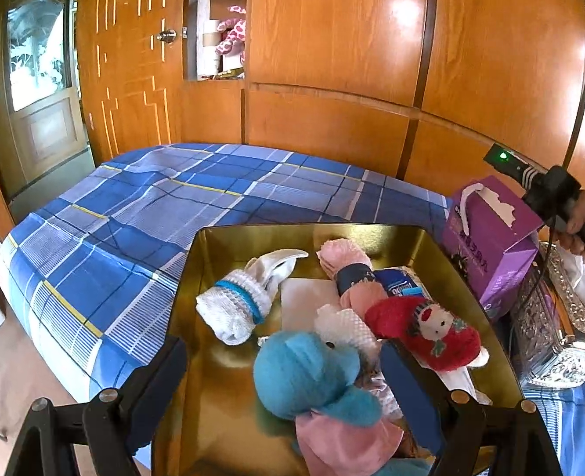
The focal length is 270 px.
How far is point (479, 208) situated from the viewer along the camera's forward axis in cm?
24.2

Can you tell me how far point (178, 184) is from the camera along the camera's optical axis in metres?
0.47

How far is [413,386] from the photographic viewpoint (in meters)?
0.07

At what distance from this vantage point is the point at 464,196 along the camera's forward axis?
0.27 meters

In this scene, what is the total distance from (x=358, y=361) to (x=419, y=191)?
44.8cm

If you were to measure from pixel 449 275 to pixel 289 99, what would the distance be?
0.50 meters

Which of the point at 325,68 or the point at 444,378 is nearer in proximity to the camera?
the point at 444,378

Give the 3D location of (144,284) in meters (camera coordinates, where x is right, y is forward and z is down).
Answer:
(-0.170, 0.275, 0.051)

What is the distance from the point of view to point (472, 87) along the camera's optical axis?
15.35 inches

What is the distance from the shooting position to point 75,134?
7.740ft

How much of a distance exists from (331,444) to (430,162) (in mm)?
562

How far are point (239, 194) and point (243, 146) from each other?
0.25 metres

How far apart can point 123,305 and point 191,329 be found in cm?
9.6

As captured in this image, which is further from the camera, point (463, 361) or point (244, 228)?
point (244, 228)

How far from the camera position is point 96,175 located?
529 mm

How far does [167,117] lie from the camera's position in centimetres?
112.8

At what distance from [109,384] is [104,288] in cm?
12.3

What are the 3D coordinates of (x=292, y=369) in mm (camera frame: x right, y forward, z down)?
(0, 136, 72)

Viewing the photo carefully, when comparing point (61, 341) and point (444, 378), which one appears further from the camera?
point (61, 341)

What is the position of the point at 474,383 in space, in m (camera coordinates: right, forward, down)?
(0.183, 0.193, 0.137)

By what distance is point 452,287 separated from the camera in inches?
10.19

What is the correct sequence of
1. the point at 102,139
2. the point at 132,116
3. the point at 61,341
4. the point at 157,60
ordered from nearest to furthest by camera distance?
the point at 61,341, the point at 157,60, the point at 132,116, the point at 102,139

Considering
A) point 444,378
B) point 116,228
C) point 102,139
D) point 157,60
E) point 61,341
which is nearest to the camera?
point 444,378
